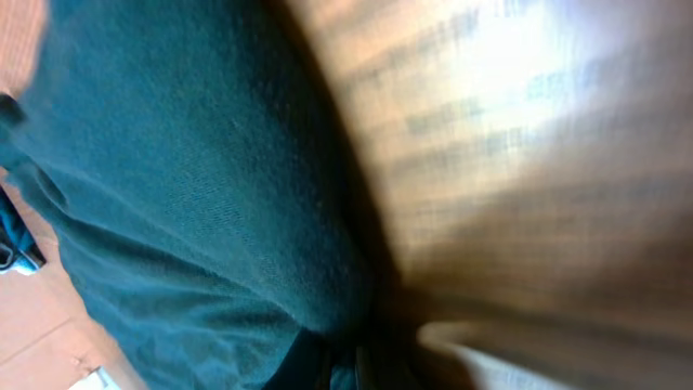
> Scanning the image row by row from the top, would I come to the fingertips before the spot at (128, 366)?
Yes.
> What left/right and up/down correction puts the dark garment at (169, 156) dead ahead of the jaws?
The move is 2.2 inches to the left and 1.4 inches up.
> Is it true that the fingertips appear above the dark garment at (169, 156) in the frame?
No.
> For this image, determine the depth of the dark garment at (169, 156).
The dark garment at (169, 156) sits about 4.3 inches away.
